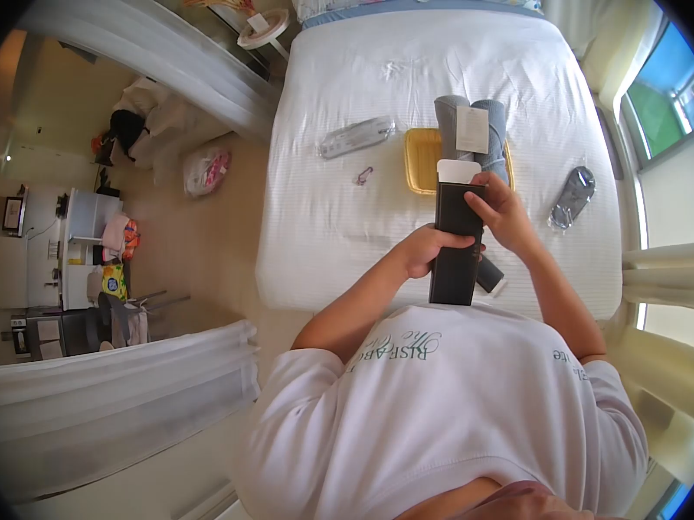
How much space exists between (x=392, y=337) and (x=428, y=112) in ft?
2.85

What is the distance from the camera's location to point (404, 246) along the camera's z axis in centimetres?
37.7

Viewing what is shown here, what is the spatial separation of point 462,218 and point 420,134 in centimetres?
57.0

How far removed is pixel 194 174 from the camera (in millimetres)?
1704

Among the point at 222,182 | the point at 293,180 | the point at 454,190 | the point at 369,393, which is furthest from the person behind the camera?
the point at 222,182

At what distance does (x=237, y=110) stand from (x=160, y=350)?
4.109ft

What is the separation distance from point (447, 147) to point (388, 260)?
520mm

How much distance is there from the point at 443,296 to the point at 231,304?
5.861 ft

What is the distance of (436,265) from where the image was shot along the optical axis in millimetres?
389

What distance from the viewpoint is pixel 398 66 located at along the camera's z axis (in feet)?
2.85

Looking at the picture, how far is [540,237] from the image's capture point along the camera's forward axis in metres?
0.68

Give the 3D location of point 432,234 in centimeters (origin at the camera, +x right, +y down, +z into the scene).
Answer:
(11.8, -3.6, 35.4)

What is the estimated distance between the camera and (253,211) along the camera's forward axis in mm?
1804

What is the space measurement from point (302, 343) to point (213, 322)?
183.8 cm

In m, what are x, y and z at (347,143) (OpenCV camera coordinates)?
(0.003, -0.426, 0.911)

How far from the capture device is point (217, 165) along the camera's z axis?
1794 mm

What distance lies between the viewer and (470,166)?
1.149 feet

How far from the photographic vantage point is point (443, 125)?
2.260 feet

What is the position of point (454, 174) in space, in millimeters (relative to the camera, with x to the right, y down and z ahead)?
(155, -124, 349)

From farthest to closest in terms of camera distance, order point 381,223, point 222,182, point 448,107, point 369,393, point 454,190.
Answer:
point 222,182 > point 381,223 > point 448,107 > point 454,190 > point 369,393

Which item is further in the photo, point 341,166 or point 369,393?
point 341,166

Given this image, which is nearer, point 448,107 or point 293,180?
point 448,107

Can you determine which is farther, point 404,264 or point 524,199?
point 524,199
